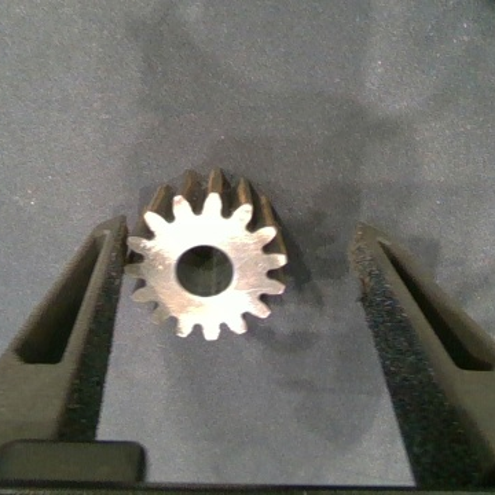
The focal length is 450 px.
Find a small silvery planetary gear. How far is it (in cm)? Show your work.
Position in the image: (206, 242)
Edges: (142, 216), (274, 294)
Span in the image = √((274 − 142)² + (294 − 216)²) = 153 px
Real span ≈ 3.9 cm
Distance from the camera = focal length × real span ÷ span in the image = 450 × 3.9 ÷ 153 = 11.5 cm
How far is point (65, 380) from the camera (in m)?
0.073
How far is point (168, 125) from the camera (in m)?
0.124
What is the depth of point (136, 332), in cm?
15.3
